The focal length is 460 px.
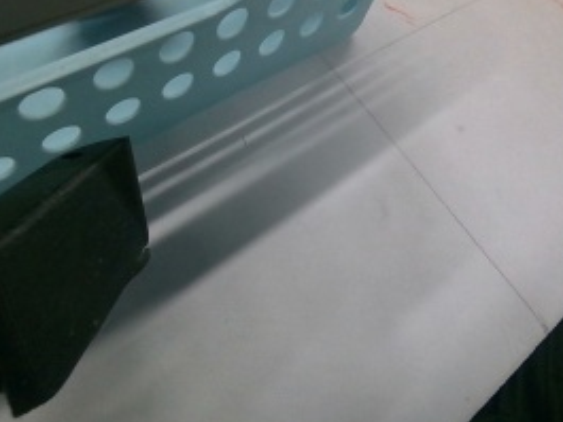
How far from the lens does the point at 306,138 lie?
14.7cm

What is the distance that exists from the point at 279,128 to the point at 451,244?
2.58 inches

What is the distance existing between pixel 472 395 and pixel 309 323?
50 mm

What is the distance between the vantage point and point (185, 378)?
0.12 meters

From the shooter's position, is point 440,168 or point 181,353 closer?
point 181,353

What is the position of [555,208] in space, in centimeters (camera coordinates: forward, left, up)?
(15.1, -9.6, 0.1)

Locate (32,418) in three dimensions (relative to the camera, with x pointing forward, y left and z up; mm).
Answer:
(110, 55, -47)

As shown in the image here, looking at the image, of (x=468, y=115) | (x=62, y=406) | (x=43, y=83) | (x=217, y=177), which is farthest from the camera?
(x=468, y=115)

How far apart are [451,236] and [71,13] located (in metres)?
0.12

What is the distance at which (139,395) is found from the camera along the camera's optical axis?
11.5 cm

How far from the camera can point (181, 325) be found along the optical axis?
0.399ft

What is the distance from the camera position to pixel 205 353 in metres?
0.12

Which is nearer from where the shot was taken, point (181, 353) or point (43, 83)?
point (43, 83)

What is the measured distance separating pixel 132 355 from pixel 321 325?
0.05 meters

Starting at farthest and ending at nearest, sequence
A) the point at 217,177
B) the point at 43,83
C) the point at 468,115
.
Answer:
the point at 468,115
the point at 217,177
the point at 43,83

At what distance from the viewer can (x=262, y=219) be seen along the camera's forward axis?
0.443 ft

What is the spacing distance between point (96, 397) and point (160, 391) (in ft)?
0.05

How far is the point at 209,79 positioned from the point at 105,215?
2.46 inches

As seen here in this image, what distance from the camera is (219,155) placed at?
140 mm

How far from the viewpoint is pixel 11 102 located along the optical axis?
0.292 feet

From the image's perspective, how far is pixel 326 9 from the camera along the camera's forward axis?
133mm

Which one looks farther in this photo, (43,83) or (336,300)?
(336,300)

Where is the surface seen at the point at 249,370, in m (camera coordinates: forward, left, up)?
(0.120, 0.008, -0.041)
